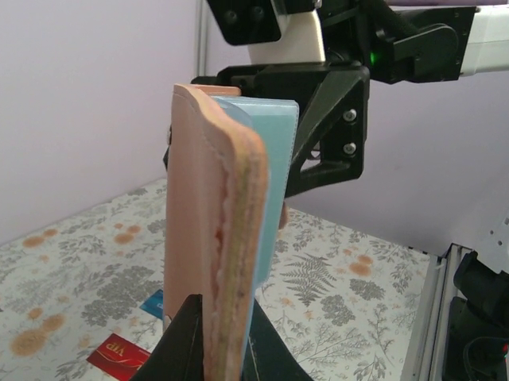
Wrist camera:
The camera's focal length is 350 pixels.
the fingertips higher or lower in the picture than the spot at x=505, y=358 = higher
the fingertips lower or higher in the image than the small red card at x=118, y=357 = higher
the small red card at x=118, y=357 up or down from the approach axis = down
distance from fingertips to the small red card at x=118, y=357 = 444 millimetres
